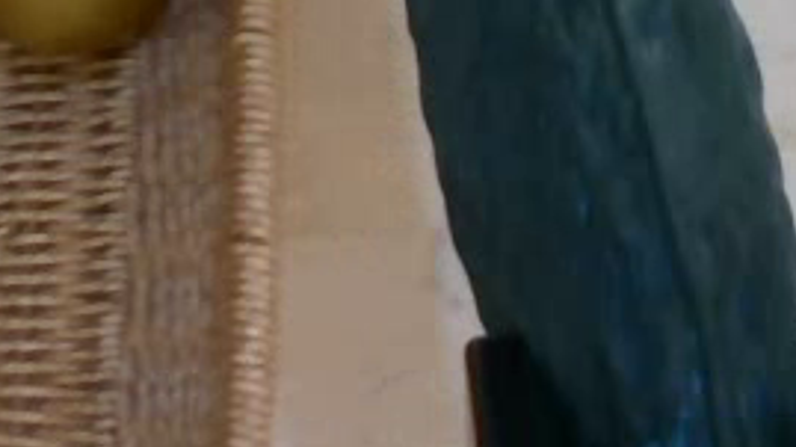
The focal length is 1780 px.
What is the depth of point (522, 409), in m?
0.162
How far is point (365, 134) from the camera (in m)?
0.441
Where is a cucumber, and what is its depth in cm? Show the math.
Location: (619, 214)
Edges: (424, 109), (747, 35)
Size in pixels = √((747 - 424)² + (109 - 35)²) = 331 px
Actual size ≈ 3.3 cm
Distance from the camera = focal length · actual size / size in pixels = 1780 · 3.3 / 331 = 17.7 cm
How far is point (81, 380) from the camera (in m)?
0.423
